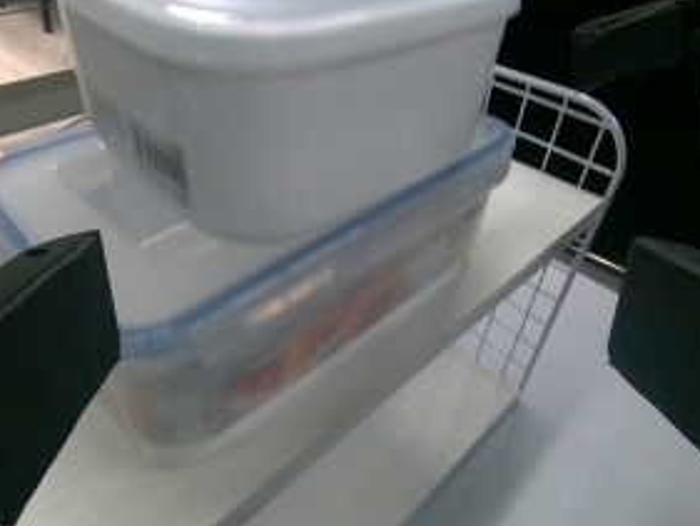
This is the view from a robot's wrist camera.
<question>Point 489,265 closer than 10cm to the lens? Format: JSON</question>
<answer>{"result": false}</answer>
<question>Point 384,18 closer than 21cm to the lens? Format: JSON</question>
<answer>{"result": true}</answer>
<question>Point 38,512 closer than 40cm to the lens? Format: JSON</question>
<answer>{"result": true}</answer>
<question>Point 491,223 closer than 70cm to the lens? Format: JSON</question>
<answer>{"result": true}</answer>
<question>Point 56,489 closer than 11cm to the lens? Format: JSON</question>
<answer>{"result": false}</answer>
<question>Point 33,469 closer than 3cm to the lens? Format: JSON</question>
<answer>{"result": false}</answer>
